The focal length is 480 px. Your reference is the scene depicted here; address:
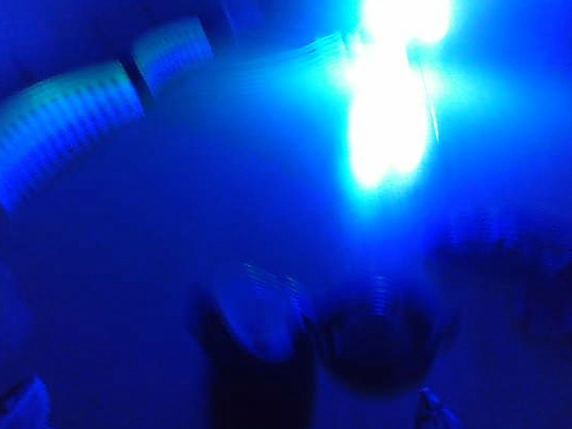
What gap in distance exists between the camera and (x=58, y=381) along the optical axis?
501 mm

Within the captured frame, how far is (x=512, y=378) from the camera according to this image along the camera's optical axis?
0.503 m

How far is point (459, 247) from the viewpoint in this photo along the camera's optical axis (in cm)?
69.3

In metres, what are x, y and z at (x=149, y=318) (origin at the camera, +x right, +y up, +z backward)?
(-0.164, -0.125, -0.576)

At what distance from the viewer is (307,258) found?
673 millimetres

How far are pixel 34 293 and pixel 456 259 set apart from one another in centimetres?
56.1

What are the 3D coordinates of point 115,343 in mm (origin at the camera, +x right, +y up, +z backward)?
(-194, -147, -545)

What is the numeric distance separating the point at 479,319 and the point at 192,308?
343 mm

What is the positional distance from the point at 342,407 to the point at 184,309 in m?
0.226

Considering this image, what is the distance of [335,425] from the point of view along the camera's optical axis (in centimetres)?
45.7

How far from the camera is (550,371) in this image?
510mm

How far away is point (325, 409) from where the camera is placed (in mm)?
471

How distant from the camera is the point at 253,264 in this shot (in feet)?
2.214

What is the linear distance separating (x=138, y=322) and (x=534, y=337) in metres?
0.453

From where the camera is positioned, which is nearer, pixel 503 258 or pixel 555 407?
pixel 555 407

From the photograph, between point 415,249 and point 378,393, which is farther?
point 415,249

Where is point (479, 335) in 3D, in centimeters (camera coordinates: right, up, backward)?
(21.8, -13.6, -55.4)

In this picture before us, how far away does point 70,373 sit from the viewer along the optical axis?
510mm

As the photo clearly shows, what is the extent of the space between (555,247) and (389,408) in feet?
1.179

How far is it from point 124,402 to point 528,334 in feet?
1.454
